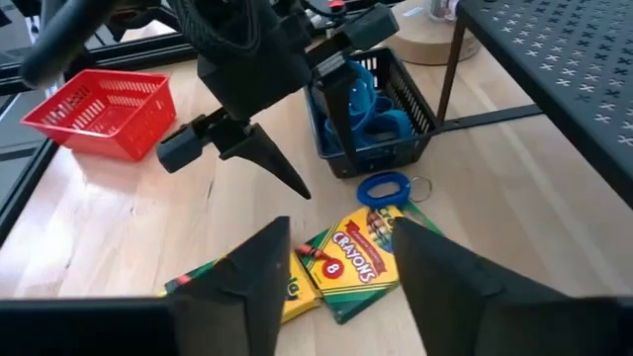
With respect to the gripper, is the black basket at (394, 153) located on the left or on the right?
Right
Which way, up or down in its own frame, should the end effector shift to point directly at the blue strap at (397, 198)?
Down
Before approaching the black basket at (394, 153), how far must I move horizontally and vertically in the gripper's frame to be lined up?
Right: 64 millimeters, then down: 32 millimeters
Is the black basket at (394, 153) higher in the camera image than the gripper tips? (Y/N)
Y
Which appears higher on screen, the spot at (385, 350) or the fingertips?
The fingertips
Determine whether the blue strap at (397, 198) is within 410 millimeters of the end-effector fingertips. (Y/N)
Y
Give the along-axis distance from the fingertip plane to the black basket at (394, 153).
198 millimeters
